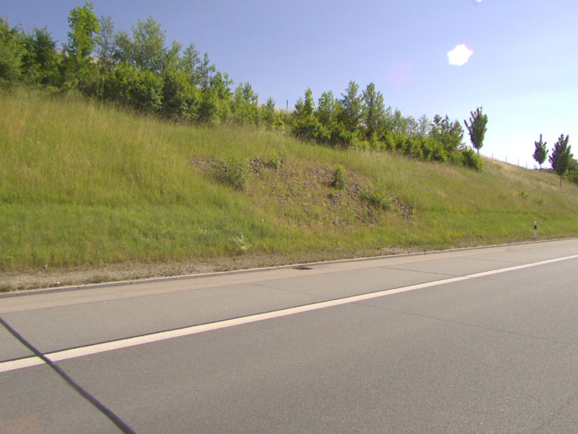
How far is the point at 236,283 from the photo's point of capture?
375 inches

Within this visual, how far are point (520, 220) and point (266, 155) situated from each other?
20172 mm

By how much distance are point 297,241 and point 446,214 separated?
14774mm

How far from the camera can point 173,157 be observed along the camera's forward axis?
1769cm

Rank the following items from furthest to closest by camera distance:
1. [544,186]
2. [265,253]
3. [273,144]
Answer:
1. [544,186]
2. [273,144]
3. [265,253]

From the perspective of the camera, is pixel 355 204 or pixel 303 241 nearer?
pixel 303 241

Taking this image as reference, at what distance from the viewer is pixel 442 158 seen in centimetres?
4415

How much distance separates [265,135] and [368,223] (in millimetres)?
9380

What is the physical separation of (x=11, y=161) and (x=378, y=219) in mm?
15251

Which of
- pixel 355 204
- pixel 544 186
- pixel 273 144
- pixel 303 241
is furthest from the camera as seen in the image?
pixel 544 186

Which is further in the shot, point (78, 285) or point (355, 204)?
point (355, 204)

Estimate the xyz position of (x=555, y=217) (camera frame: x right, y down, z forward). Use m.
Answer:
(22.92, 0.03, 40.61)

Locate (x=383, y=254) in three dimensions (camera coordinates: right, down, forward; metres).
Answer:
(3.40, 1.30, 16.53)

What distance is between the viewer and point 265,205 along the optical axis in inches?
696

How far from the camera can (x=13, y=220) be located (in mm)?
10269

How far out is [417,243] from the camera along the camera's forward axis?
20.0m

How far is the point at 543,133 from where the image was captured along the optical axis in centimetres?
7706

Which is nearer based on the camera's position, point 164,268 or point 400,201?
point 164,268

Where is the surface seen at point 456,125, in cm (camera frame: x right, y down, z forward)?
(1839, -977, 5092)

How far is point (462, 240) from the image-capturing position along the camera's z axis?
22.6 meters

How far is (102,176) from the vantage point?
13921 mm

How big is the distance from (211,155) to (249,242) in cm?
861

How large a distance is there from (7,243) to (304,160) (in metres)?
19.9
